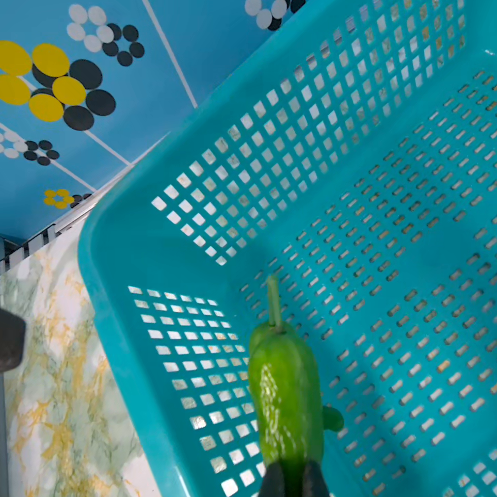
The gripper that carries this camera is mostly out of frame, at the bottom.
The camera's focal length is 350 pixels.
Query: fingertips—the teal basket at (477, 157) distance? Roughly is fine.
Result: roughly 25 cm
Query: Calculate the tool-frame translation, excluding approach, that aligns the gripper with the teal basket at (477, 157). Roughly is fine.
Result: 14 cm right, then 5 cm up
